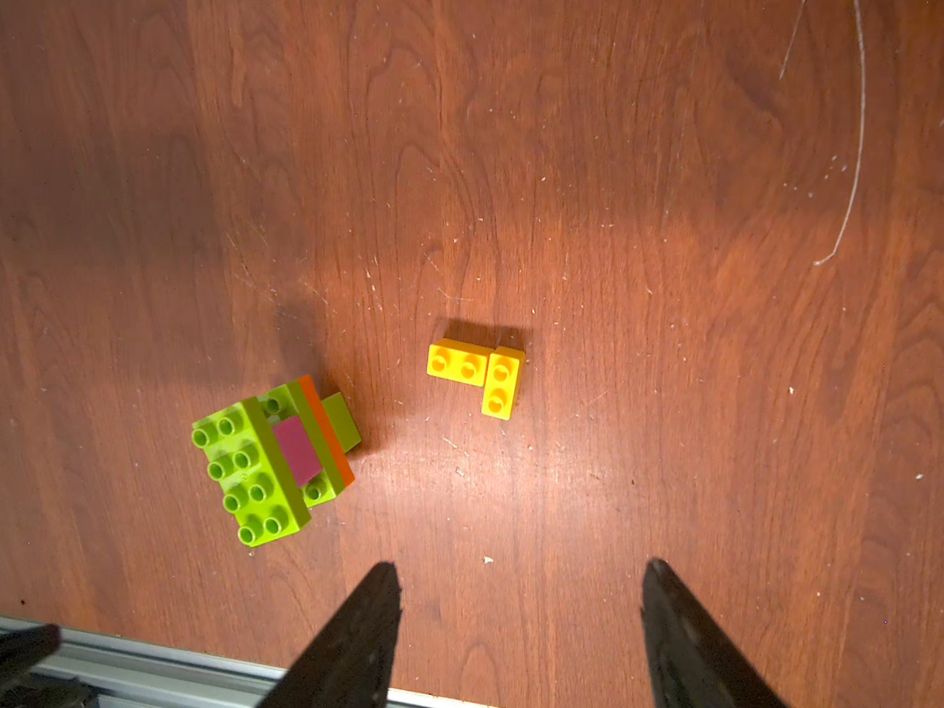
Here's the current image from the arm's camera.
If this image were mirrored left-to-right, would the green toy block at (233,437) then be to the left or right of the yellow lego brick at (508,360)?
right
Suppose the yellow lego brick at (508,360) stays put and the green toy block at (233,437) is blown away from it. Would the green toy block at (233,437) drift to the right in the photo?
no
